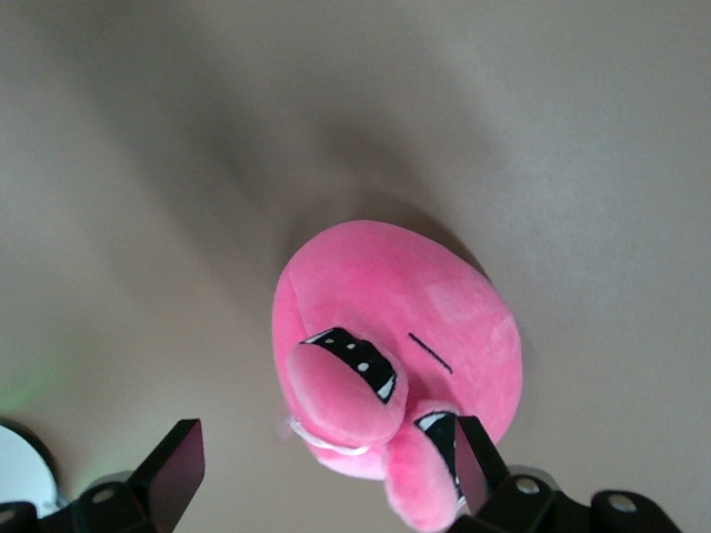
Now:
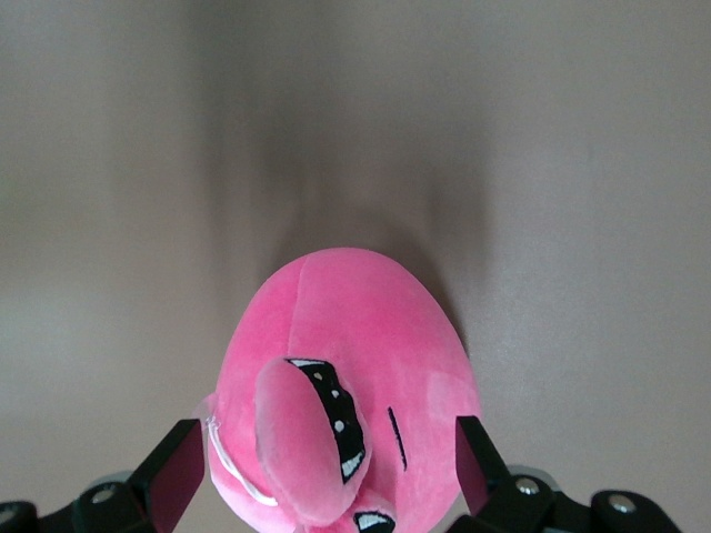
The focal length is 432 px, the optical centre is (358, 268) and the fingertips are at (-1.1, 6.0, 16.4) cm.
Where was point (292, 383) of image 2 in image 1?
[307, 356]
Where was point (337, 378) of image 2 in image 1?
[350, 334]
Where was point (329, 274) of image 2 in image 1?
[310, 263]
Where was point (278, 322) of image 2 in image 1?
[292, 320]
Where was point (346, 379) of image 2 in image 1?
[360, 331]
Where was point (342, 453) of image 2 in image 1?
[373, 384]
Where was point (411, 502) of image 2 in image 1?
[474, 393]
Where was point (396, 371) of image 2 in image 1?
[398, 303]
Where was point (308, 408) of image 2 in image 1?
[326, 366]
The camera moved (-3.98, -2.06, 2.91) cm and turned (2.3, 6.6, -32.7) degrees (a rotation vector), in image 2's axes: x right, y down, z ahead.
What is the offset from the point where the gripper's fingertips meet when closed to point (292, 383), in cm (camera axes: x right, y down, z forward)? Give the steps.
In image 1: (307, 356)
Lens distortion: small
With the camera's turn undone = (307, 356) rotated by (-2.3, -6.6, 32.7) degrees = (212, 319)
Disparity in x = 212 - 292 = -80 px
Pixels from centre = 212 - 358 = -146 px
Depth = (focal length × move right - pixels from centre × move ahead) / disparity = (432 × (-3.98) - (-146) × 2.91) / (-80) = (-1719.36 - (-424.86)) / (-80) = -1294.5 / (-80) = 16.2 cm
Right of the camera = (x - centre x) × depth / focal length = (292 - 358) × 16.2 / 432 = -2.5 cm
Down from the camera = (y - centre y) × depth / focal length = (383 - 268) × 16.2 / 432 = 4.3 cm
Offset = (right, down, depth) - fingertips = (-2.5, 4.3, 16.2) - (-1.1, 6.0, 16.4) = (-1.4, -1.7, -0.2) cm
Between the fingers? maybe
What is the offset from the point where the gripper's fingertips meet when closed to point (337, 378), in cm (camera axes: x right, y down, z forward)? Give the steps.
In image 1: (350, 334)
Lens distortion: small
With the camera's turn undone = (350, 334) rotated by (-2.3, -6.6, 32.7) degrees = (262, 323)
Disparity in x = 262 - 337 = -75 px
Pixels from centre = 262 - 358 = -96 px
Depth = (focal length × move right - pixels from centre × move ahead) / disparity = (432 × (-3.98) - (-96) × 2.91) / (-75) = (-1719.36 - (-279.36)) / (-75) = -1440 / (-75) = 19.2 cm
Right of the camera = (x - centre x) × depth / focal length = (337 - 358) × 19.2 / 432 = -0.9 cm
Down from the camera = (y - centre y) × depth / focal length = (378 - 268) × 19.2 / 432 = 4.9 cm
Offset = (right, down, depth) - fingertips = (-0.9, 4.9, 19.2) - (-1.1, 6.0, 16.4) = (0.2, -1.1, 2.8) cm
Between the fingers? no
